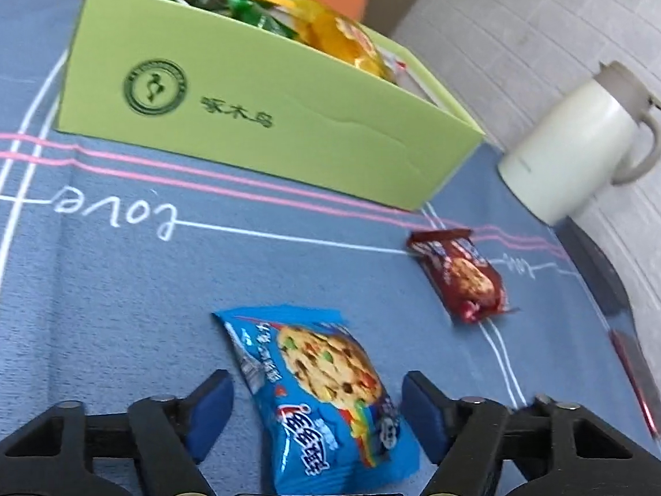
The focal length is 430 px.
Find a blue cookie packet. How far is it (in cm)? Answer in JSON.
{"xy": [321, 398], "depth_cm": 14.8}
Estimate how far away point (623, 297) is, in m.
0.509
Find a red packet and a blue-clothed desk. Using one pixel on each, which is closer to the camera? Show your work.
Red packet: at (465, 275), depth ≈ 28.4 cm
Blue-clothed desk: at (25, 274), depth ≈ 14.8 cm
Comparison: 14.8 < 28.4
Closer to the camera: blue-clothed desk
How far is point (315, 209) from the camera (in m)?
0.283
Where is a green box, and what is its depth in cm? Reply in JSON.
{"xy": [256, 130], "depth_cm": 24.7}
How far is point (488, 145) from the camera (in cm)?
66.4
